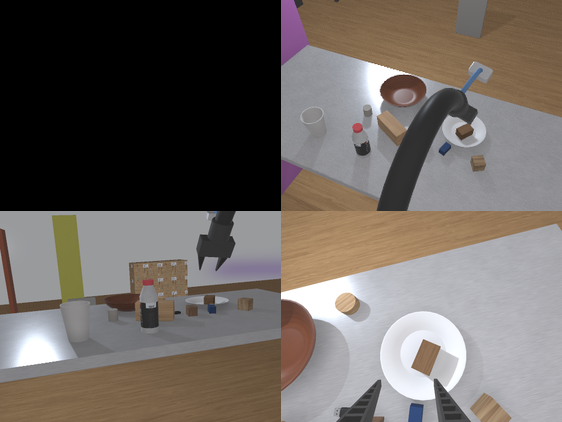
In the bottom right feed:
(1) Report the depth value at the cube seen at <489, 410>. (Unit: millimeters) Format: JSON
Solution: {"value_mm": 228}
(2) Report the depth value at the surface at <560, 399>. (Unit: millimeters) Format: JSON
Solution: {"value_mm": 257}
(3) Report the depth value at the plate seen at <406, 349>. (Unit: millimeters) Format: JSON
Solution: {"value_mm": 298}
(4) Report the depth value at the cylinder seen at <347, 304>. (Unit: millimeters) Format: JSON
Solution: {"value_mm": 319}
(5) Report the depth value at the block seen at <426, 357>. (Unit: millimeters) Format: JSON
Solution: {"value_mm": 259}
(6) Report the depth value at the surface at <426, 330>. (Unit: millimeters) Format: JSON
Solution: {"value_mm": 307}
